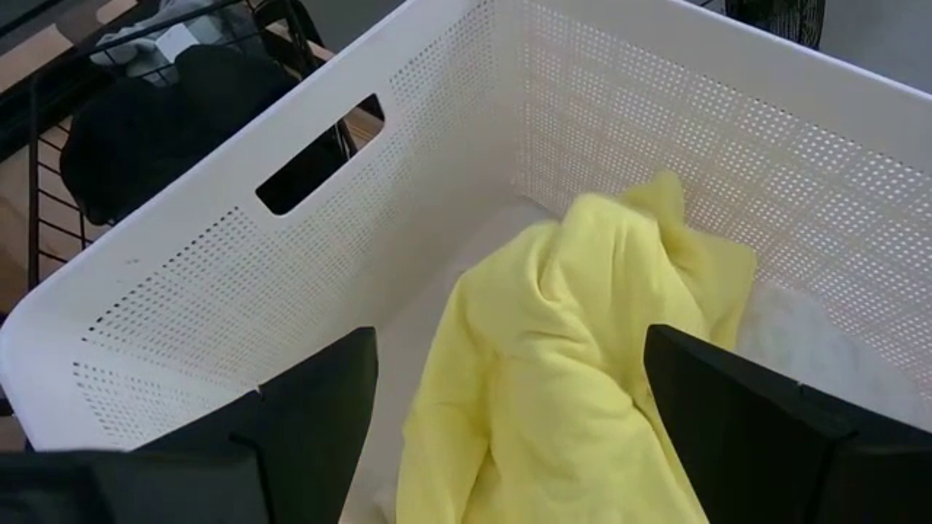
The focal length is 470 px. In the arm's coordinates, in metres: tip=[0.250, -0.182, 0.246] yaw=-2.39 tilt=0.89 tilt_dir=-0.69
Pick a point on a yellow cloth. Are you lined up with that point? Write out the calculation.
Yellow cloth: pixel (539, 446)
Where the gripper would land if lowered vertically: (536, 431)
Offset right in the image ≈ 0.002 m
Offset up in the image ≈ -0.006 m
Image right, in the arm's axes = (cos(yaw), sin(yaw)) = (cos(-2.39), sin(-2.39)) = (-0.731, -0.683)
Image up, in the arm's axes = (-sin(yaw), cos(yaw)) = (0.683, -0.731)
Move = offset right · image right + offset up · image up = 0.002 · (-0.731, -0.683) + (-0.006) · (0.683, -0.731) = (-0.006, 0.003) m
New position = tip + move = (0.250, -0.182) + (-0.006, 0.003) = (0.244, -0.179) m
Length of the move = √((-0.006)² + 0.003²) = 0.007 m
Lined up (within 0.02 m)? 0.007 < 0.02, so yes
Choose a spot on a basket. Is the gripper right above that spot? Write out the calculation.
Basket: pixel (551, 96)
Where the gripper would land if lowered vertically: (536, 431)
Offset right in the image ≈ 0.022 m
Offset up in the image ≈ 0.207 m
Image right, in the arm's axes = (cos(yaw), sin(yaw)) = (cos(-2.39), sin(-2.39)) = (-0.731, -0.683)
Image up, in the arm's axes = (-sin(yaw), cos(yaw)) = (0.683, -0.731)
Move = offset right · image right + offset up · image up = 0.022 · (-0.731, -0.683) + 0.207 · (0.683, -0.731) = (0.125, -0.166) m
New position = tip + move = (0.250, -0.182) + (0.125, -0.166) = (0.375, -0.348) m
Length of the move = √(0.125² + (-0.166)²) = 0.208 m
Lined up (within 0.02 m)? 0.208 ≥ 0.02, so no
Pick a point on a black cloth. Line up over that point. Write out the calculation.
Black cloth: pixel (147, 128)
Where the gripper would land if lowered vertically: (536, 431)
Offset right in the image ≈ -0.238 m
Offset up in the image ≈ 0.184 m
Image right, in the arm's axes = (cos(yaw), sin(yaw)) = (cos(-2.39), sin(-2.39)) = (-0.731, -0.683)
Image up, in the arm's axes = (-sin(yaw), cos(yaw)) = (0.683, -0.731)
Move = offset right · image right + offset up · image up = -0.238 · (-0.731, -0.683) + 0.184 · (0.683, -0.731) = (0.300, 0.028) m
New position = tip + move = (0.250, -0.182) + (0.300, 0.028) = (0.550, -0.154) m
Length of the move = √(0.300² + 0.028²) = 0.301 m
Lined up before moving (within 0.02 m)? 0.301 ≥ 0.02, so no
